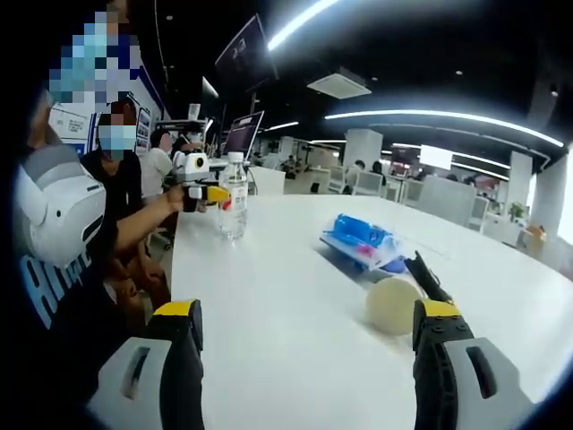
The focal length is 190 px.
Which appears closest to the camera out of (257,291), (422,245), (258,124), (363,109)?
(257,291)

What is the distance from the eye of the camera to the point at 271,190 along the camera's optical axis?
91.00 inches

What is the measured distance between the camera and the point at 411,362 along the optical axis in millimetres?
135

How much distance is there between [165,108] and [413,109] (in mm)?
6283

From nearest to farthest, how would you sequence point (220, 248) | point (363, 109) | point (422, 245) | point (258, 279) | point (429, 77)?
point (258, 279)
point (220, 248)
point (422, 245)
point (429, 77)
point (363, 109)

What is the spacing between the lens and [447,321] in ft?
0.22

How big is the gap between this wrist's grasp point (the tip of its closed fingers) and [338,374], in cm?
9.5

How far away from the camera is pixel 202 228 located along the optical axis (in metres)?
0.41

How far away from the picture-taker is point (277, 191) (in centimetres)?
234.0

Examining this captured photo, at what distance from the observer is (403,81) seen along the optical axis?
2461 millimetres

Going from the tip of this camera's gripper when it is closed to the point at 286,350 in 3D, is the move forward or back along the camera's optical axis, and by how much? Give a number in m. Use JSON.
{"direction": "forward", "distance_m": 0.029}

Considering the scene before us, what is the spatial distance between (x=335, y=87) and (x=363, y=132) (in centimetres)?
202.0

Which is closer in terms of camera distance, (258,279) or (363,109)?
(258,279)

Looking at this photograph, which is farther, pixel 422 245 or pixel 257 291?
pixel 422 245

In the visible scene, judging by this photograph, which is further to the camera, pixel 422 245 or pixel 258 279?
pixel 422 245

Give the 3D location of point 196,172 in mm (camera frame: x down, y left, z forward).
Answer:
(-105, 251, 380)

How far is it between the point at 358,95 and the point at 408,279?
13.354 ft

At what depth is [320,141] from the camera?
5201mm

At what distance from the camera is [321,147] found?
5.58 m

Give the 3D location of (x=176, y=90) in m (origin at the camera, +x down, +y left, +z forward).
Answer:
(-3.142, 3.172, 3.085)

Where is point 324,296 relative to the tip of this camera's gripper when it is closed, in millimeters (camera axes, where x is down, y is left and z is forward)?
(55, -16, 123)

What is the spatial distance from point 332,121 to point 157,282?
18.355 feet

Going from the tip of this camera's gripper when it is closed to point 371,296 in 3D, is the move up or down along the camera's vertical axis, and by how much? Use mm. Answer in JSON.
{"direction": "down", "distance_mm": 35}

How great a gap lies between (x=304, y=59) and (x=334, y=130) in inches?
114.70

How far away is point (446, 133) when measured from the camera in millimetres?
3692

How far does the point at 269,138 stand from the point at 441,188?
5.11 m

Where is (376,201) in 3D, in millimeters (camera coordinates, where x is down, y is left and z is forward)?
(-101, -434, 1092)
